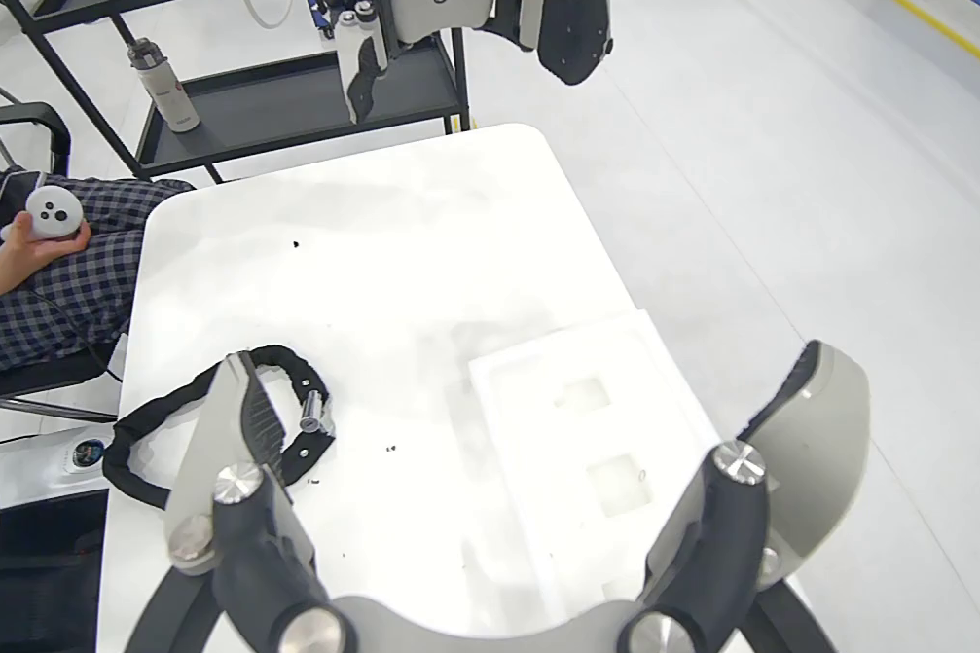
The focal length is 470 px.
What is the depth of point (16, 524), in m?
0.676
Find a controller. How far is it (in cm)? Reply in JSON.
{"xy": [54, 215], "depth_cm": 62.3}
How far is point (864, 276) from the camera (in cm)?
129.2
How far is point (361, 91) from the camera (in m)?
0.227
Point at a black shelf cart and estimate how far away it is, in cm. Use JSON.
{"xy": [218, 96], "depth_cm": 109.4}
